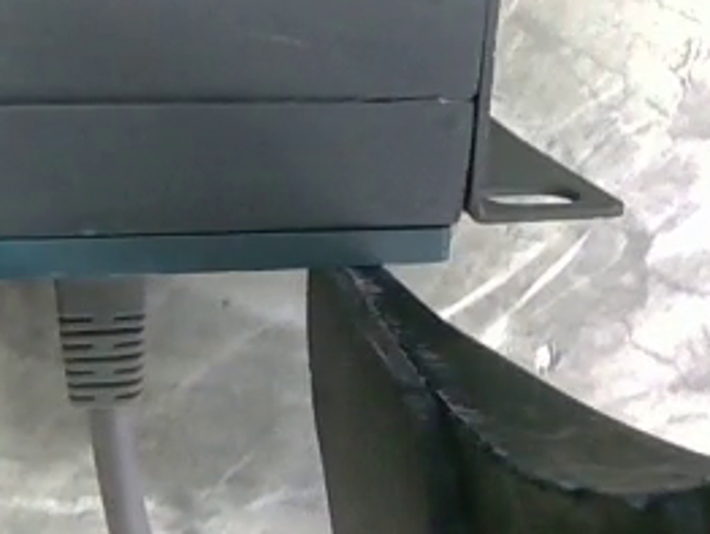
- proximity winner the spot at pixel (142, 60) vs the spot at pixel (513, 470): the spot at pixel (513, 470)
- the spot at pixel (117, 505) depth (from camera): 17 centimeters
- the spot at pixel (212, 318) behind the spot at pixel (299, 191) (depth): 5 centimeters
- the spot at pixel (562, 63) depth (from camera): 17 centimeters
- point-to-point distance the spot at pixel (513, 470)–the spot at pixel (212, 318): 11 centimeters
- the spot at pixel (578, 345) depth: 19 centimeters
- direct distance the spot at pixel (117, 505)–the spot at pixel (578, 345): 8 centimeters
